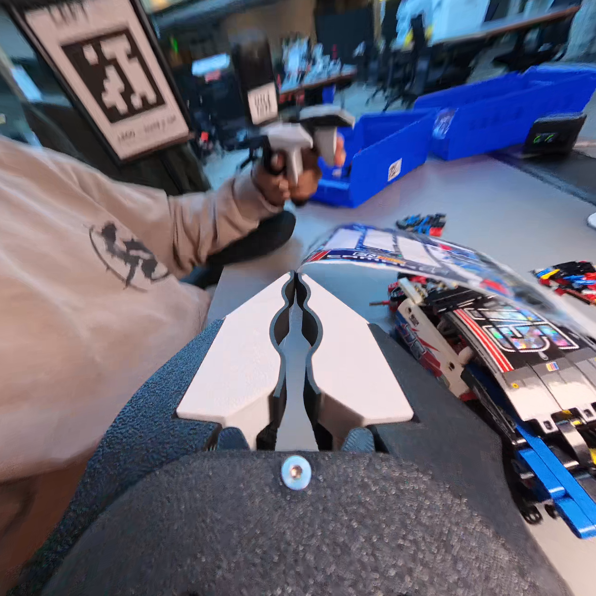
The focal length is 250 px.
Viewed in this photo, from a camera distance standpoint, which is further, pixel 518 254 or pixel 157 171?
pixel 157 171

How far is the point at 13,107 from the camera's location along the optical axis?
153.01 inches

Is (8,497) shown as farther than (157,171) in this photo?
No

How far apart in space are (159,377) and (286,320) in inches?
1.94

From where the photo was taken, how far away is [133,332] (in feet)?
0.948

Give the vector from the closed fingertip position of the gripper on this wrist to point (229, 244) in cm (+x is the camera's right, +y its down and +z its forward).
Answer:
(-13.0, -8.6, 31.8)

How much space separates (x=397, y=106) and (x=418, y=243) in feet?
16.955

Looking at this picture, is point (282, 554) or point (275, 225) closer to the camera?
point (282, 554)

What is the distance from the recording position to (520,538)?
45 millimetres

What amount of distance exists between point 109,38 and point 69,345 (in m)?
0.718

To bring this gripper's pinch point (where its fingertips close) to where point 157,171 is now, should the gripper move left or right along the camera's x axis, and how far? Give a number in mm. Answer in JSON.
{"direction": "left", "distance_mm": 508}

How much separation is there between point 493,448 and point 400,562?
17.4 centimetres

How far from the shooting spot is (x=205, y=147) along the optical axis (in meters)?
4.369

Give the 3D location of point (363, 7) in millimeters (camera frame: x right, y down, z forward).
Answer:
(1272, -5655, 4869)

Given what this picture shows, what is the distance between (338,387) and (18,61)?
7.144 meters

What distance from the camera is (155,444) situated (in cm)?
5.8

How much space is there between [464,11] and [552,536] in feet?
16.322

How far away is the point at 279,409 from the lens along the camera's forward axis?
0.076 metres

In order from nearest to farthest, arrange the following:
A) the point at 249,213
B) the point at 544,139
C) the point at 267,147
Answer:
the point at 267,147
the point at 249,213
the point at 544,139

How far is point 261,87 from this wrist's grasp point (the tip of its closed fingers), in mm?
301

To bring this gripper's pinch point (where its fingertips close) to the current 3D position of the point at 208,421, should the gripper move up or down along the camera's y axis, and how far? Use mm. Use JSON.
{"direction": "down", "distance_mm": 45}

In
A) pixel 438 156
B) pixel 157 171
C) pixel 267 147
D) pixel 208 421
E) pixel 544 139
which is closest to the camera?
pixel 208 421

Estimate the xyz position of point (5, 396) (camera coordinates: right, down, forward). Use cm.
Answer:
(-22.5, 7.6, 19.2)

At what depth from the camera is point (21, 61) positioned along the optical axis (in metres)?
4.059

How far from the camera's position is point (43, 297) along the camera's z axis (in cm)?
23.5

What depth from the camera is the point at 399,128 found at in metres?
0.610

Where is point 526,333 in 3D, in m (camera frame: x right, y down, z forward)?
(0.159, 0.025, 0.174)
